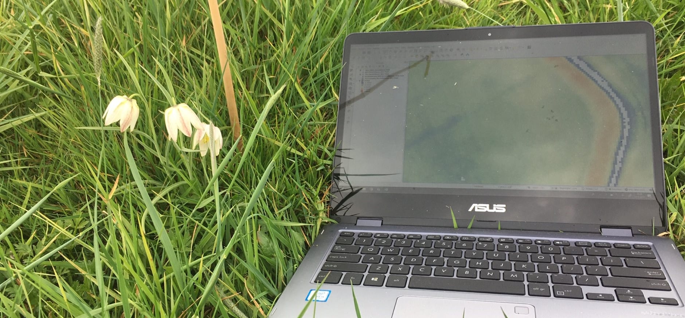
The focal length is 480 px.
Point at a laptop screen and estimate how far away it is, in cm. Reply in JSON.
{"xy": [503, 124], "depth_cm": 48.0}
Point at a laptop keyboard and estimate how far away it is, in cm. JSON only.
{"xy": [497, 266], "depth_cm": 40.4}
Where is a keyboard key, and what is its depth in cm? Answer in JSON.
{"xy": [468, 286], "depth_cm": 38.6}
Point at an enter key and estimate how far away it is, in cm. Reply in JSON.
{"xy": [638, 272], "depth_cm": 39.0}
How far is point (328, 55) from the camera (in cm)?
57.8
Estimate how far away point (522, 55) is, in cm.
49.3
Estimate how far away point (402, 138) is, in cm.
49.8
